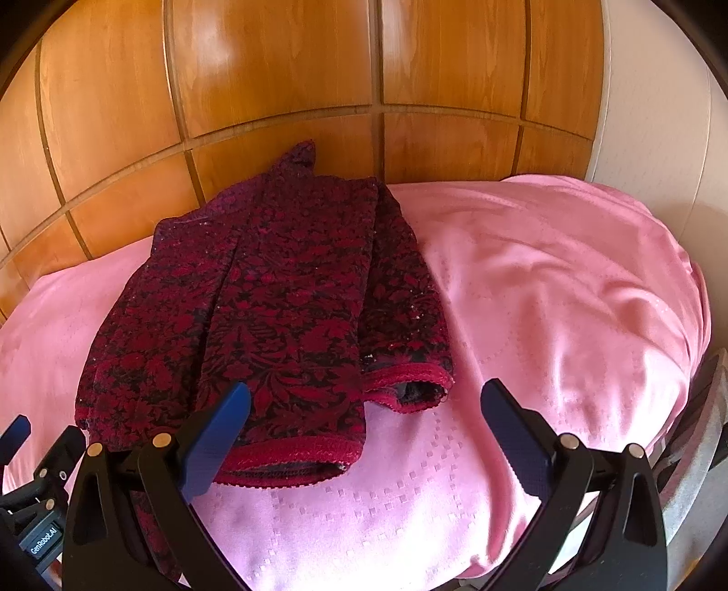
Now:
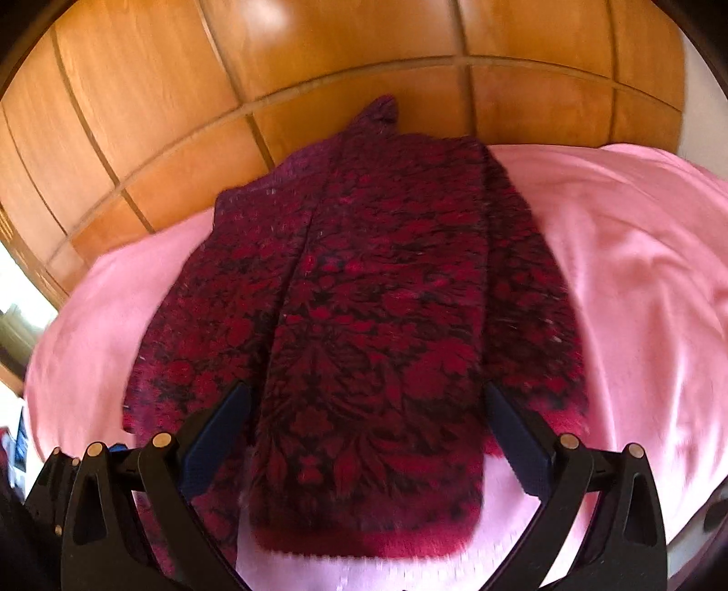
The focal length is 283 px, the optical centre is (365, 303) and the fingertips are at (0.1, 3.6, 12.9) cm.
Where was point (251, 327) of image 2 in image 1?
[192, 319]
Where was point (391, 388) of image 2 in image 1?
[291, 347]
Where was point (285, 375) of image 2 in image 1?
[219, 342]
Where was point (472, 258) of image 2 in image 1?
[355, 269]
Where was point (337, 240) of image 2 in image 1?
[256, 259]
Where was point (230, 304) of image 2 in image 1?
[174, 308]
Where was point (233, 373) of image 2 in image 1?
[179, 352]
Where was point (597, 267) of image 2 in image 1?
[471, 275]
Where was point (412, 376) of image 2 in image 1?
[306, 340]
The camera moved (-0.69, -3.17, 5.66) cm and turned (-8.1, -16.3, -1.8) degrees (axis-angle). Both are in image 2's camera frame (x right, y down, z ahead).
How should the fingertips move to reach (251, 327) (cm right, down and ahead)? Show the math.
Same point in image 1: (192, 319)
Lens distortion: noticeable, but triangulation still works here
Without the rotation = (192, 319) rotated by (8.1, 16.3, 1.8) degrees = (288, 275)
Shift in y = 275 - 327 = -52 px
Pixels from centre = 275 - 303 = -28 px
Depth = (focal length * move down - pixels from centre * move ahead) / shift = (283 * (-3.17) - (-28) * 5.66) / (-52) = (-897.11 - (-158.48)) / (-52) = -738.63 / (-52) = 14.2 cm
Right of the camera ~ -6.1 cm
Down from the camera ~ 1.3 cm
Offset = (right, down, depth) - fingertips = (-6.1, 1.3, 14.2) - (0.1, 3.6, 12.9) = (-6.2, -2.3, 1.3) cm
Would closing now pinch that exact spot? no
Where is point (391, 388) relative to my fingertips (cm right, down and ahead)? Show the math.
Same point in image 1: (291, 347)
Lens distortion: small
Without the rotation = (291, 347) rotated by (8.1, 16.3, 1.8) degrees = (373, 305)
Shift in y = 305 - 388 = -83 px
Pixels from centre = 305 - 303 = 2 px
Depth = (focal length * move down - pixels from centre * move ahead) / shift = (283 * (-3.17) - 2 * 5.66) / (-83) = (-897.11 - 11.32) / (-83) = -908.43 / (-83) = 10.9 cm
Right of the camera ~ 1.1 cm
Down from the camera ~ 3.4 cm
Offset = (right, down, depth) - fingertips = (1.1, 3.4, 10.9) - (0.1, 3.6, 12.9) = (1.0, -0.2, -2.0) cm
Would closing now pinch that exact spot? yes
